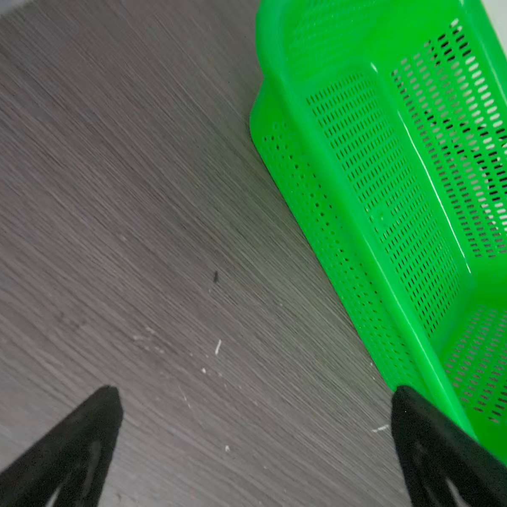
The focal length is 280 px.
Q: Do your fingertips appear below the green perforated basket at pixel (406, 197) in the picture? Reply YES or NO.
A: YES
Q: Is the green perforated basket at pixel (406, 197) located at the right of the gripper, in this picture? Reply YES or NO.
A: YES
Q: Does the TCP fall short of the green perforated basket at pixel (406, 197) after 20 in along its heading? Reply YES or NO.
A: NO
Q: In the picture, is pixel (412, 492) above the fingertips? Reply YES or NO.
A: NO
